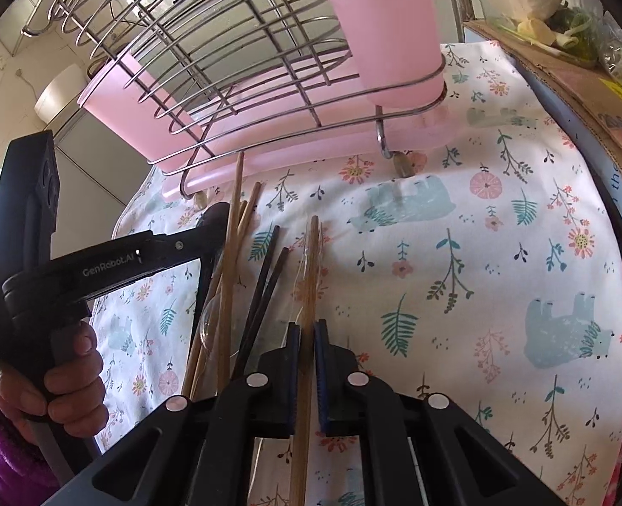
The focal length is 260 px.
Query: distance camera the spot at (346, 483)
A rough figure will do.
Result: 89 millimetres
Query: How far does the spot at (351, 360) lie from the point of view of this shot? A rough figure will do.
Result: 89 millimetres
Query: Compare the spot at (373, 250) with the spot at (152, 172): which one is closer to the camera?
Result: the spot at (373, 250)
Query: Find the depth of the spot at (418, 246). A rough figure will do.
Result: 136 millimetres
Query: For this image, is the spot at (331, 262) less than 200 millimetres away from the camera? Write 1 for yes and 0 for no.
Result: 1
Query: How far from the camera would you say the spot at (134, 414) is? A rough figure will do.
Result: 150 millimetres
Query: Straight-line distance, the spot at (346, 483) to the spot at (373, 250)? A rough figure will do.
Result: 127 millimetres
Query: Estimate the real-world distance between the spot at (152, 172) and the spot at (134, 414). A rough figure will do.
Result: 330 millimetres
